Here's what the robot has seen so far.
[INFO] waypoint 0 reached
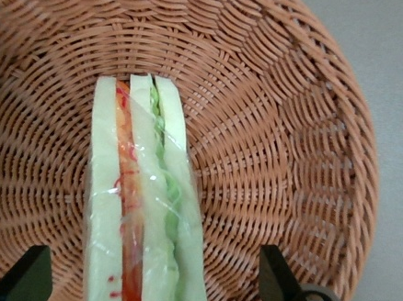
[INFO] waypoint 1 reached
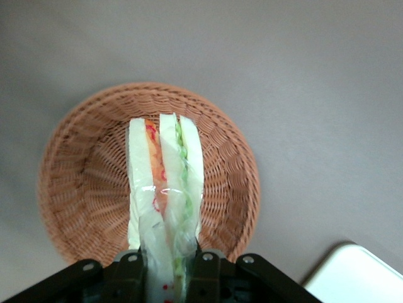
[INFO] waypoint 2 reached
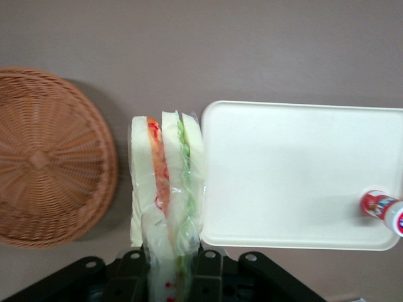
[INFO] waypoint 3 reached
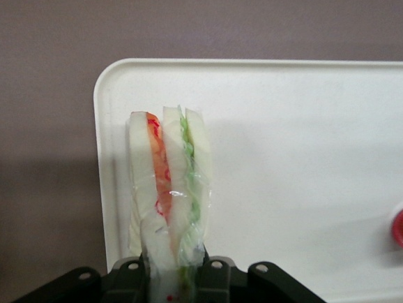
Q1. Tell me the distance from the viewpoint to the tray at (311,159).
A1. Approx. 27.0 cm.

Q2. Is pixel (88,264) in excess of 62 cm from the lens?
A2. No.

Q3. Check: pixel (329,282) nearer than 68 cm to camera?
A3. Yes.

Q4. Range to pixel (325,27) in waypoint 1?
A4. Approx. 33.6 cm.

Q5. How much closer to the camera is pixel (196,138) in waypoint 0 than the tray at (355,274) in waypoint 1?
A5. 15.2 cm.

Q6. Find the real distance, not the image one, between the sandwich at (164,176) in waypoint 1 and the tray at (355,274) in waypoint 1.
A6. Approx. 40.1 cm.

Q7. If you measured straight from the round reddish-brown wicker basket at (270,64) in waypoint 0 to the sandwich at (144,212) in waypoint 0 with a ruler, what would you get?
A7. Approx. 11.9 cm.

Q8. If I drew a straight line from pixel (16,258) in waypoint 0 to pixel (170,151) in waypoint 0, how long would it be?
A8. Approx. 14.7 cm.

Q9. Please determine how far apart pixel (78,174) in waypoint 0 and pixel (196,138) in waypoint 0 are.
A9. Approx. 8.2 cm.

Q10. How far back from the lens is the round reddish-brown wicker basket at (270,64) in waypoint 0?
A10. Approx. 21.3 cm.

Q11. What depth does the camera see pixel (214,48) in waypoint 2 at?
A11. Approx. 40.8 cm.

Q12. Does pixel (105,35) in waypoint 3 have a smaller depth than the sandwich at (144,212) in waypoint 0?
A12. No.

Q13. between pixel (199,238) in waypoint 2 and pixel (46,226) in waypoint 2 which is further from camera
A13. Pixel (46,226) in waypoint 2.

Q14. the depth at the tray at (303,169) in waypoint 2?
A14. Approx. 44.0 cm.

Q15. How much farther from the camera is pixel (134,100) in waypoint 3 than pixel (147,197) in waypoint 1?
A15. 11.6 cm.

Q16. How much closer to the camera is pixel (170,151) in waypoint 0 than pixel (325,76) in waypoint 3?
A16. 8.1 cm.

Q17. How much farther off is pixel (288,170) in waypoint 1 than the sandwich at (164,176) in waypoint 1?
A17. Approx. 23.0 cm.

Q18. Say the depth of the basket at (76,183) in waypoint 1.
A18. Approx. 35.5 cm.

